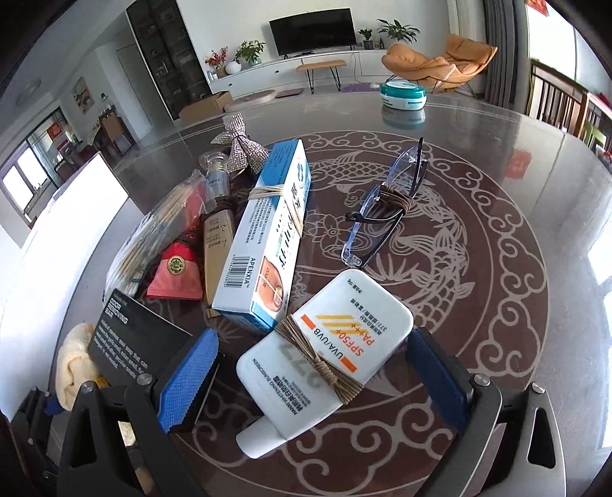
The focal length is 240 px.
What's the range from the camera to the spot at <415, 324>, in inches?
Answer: 5 in
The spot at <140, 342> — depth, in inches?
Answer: 4 in
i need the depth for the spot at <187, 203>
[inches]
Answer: 6 in
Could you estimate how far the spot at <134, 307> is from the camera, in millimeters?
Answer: 119 mm
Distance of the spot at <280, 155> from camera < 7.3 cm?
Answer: no
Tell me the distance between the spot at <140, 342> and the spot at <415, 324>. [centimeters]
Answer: 16 cm
